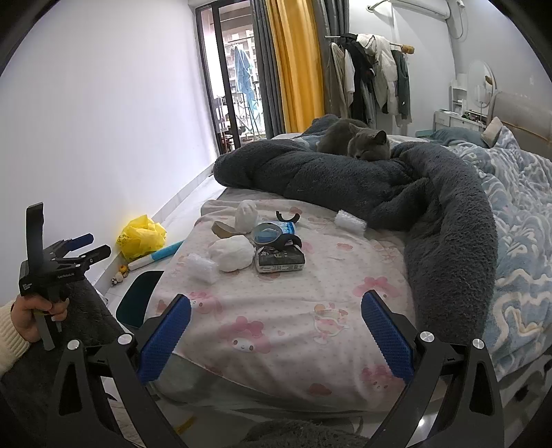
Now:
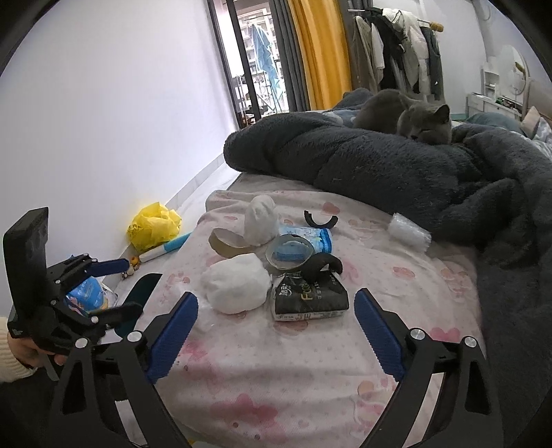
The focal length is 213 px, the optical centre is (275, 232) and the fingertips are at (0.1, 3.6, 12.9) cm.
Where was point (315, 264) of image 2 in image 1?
[283, 239]
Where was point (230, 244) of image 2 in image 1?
[227, 230]
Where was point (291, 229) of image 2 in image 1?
[267, 222]
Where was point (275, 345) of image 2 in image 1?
[259, 286]
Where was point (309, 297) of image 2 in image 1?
[280, 256]
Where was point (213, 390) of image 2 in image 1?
[219, 318]
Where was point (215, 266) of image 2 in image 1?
[218, 241]
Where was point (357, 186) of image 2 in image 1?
[314, 194]
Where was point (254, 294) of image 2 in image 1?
[244, 257]
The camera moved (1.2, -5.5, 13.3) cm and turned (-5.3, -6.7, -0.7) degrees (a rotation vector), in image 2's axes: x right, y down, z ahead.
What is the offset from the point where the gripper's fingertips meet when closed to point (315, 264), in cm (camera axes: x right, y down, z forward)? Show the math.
Match in image 1: (283, 239)
Lens distortion: small
With the camera's turn undone = (283, 239) rotated by (5.3, 6.7, 0.7) degrees = (308, 219)
Disparity in y = 219 - 264 = -45 px
Pixels from centre = 219 - 232 = -13 px
Depth = (focal length · move down - pixels from centre · move ahead) / disparity = (213 · (-5.5) - (-13) · 13.3) / (-45) = (-1171.5 - (-172.9)) / (-45) = -998.6 / (-45) = 22.2 cm
Right of the camera = (x - centre x) · depth / focal length = (315 - 275) · 22.2 / 213 = 4.2 cm
Down from the camera = (y - centre y) · depth / focal length = (264 - 232) · 22.2 / 213 = 3.3 cm
Offset = (right, down, depth) - fingertips = (4.2, 3.3, 22.2) - (0.1, 3.6, 12.9) = (4.1, -0.3, 9.3) cm
Would the fingertips close on that exact spot? no
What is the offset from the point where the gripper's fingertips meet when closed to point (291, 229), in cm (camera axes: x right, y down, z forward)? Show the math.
Match in image 1: (267, 222)
Lens distortion: small
With the camera's turn undone = (267, 222) rotated by (5.3, 6.7, 0.7) degrees = (292, 202)
Disparity in y = 202 - 229 = -27 px
Pixels from centre = 202 - 232 = -30 px
Depth = (focal length · move down - pixels from centre · move ahead) / disparity = (213 · (-5.5) - (-30) · 13.3) / (-27) = (-1171.5 - (-399)) / (-27) = -772.5 / (-27) = 28.6 cm
Right of the camera = (x - centre x) · depth / focal length = (291 - 275) · 28.6 / 213 = 2.1 cm
Down from the camera = (y - centre y) · depth / focal length = (229 - 232) · 28.6 / 213 = -0.4 cm
Offset = (right, down, depth) - fingertips = (2.1, -0.4, 28.6) - (0.1, 3.6, 12.9) = (2.0, -4.0, 15.7) cm
Would the fingertips close on that exact spot? no
